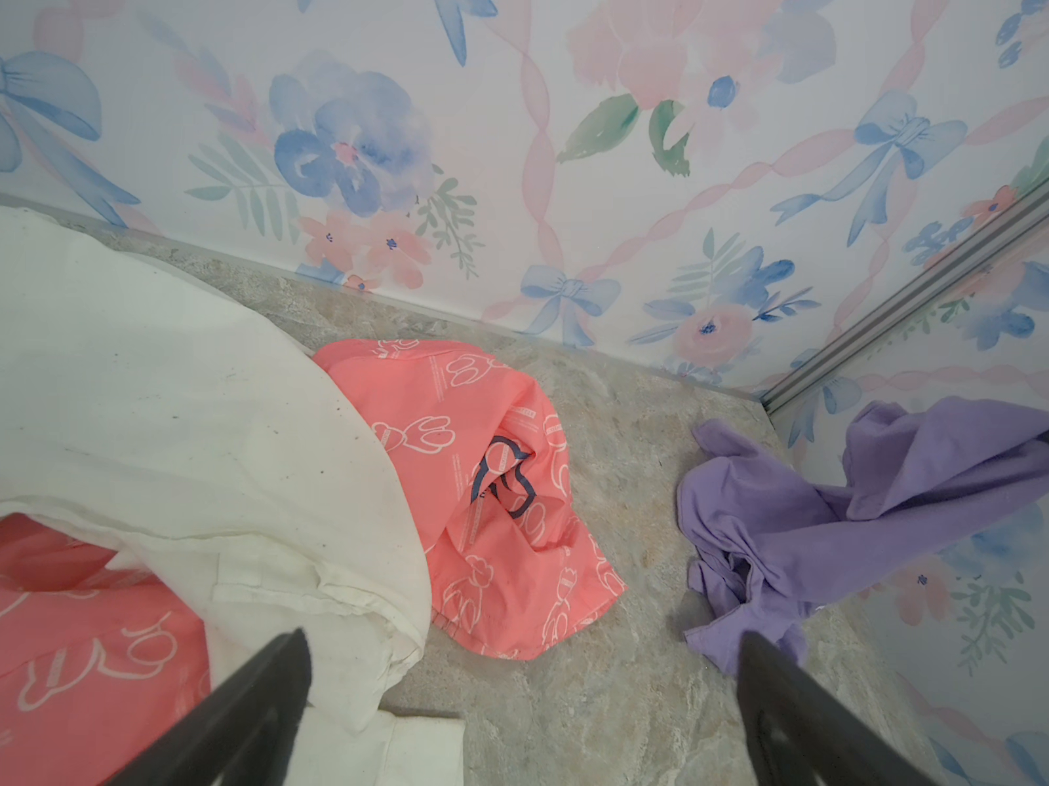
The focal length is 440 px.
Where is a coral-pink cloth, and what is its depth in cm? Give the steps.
Location: (461, 416)
Edge pixels: (411, 510), (565, 440)
Span in pixels = √((565 - 411)² + (510 - 440)²) = 169 px
Real span ≈ 13.1 cm
Distance from the camera = focal length · real span / span in pixels = 440 · 13.1 / 169 = 34.1 cm
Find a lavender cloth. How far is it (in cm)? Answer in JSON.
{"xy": [793, 542], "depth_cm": 49.8}
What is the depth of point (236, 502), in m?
0.26
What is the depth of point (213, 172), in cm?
43.1
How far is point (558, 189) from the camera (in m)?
0.49
